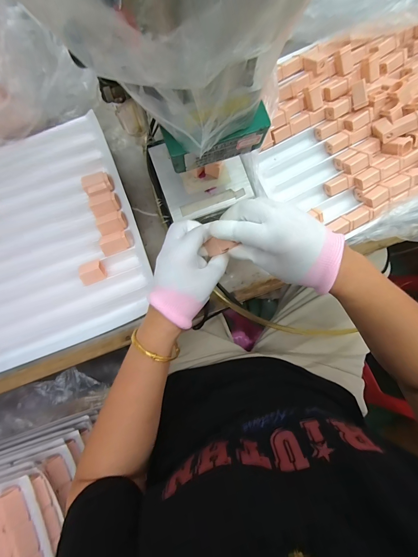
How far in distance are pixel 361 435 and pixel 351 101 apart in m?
0.45

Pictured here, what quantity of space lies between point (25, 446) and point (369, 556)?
1.694 feet

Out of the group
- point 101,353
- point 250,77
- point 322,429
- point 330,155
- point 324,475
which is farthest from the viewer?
point 330,155

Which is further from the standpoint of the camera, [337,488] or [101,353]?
[101,353]

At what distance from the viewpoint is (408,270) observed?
3.171ft

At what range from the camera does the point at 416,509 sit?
0.626 ft

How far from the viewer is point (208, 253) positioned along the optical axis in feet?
1.11

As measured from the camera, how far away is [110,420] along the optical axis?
0.972 feet

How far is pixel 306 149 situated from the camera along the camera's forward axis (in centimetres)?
43.5

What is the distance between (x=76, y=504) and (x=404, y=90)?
65.9 centimetres

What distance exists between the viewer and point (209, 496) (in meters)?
0.22

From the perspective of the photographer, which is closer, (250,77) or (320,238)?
(250,77)

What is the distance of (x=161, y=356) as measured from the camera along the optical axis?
0.29m

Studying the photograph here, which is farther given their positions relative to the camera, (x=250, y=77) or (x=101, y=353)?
(x=101, y=353)

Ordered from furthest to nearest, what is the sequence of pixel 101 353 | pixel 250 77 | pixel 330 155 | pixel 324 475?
1. pixel 330 155
2. pixel 101 353
3. pixel 324 475
4. pixel 250 77

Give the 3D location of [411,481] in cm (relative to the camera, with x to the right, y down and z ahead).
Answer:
(15.9, 16.0, 20.9)

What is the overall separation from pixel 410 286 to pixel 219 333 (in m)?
0.73

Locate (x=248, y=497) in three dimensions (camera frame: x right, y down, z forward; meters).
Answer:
(0.032, 0.179, 0.216)

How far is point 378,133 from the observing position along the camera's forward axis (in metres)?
0.41

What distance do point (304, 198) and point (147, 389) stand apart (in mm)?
368

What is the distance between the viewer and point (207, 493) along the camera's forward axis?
8.59 inches

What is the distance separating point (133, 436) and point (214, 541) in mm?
132

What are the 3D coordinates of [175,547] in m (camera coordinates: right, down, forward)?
(-0.024, 0.192, 0.189)
